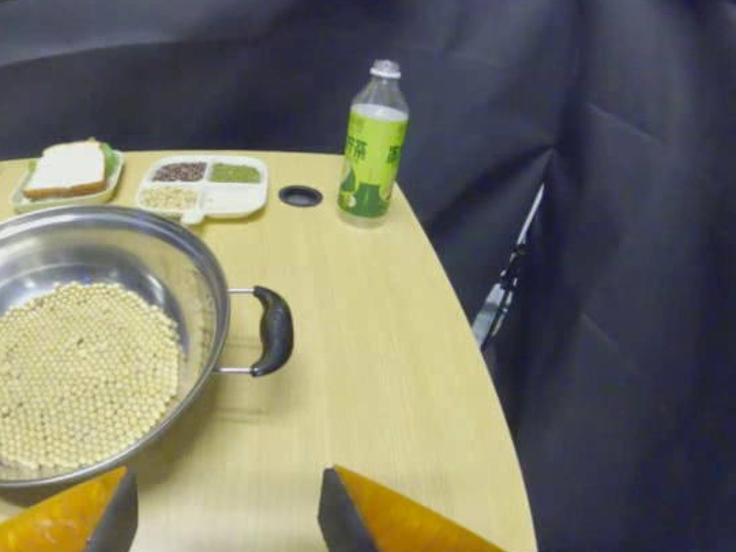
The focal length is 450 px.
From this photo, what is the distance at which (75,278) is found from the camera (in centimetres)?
33.8

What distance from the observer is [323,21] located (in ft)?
2.08

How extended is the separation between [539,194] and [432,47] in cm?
40.4

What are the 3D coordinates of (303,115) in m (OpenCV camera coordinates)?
(-0.099, -0.331, 0.743)

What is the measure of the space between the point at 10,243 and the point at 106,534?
0.35m

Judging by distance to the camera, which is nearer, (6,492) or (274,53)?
(6,492)

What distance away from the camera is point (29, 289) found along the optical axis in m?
0.31

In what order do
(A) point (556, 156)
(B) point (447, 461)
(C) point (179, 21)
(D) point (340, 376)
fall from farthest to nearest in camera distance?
(A) point (556, 156) > (C) point (179, 21) > (D) point (340, 376) > (B) point (447, 461)

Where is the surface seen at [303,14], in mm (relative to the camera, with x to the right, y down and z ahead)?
(-66, -504, 620)

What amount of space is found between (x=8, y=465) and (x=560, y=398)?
0.89 meters

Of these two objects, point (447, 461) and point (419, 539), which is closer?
point (419, 539)

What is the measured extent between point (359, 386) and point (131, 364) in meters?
0.18

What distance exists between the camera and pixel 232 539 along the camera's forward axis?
0.671ft

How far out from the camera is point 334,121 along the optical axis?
30.09 inches

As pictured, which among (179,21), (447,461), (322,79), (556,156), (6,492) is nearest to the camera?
(6,492)

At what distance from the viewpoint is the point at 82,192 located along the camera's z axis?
1.470 ft

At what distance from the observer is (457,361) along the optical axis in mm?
363

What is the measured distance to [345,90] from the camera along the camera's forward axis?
728 millimetres

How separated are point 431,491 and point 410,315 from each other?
18.2 cm

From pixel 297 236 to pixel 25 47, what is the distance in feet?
2.14

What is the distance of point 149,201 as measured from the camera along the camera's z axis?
464mm

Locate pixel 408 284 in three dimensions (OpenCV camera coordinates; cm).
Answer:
(4.1, 0.9, 43.6)

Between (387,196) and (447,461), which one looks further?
(387,196)
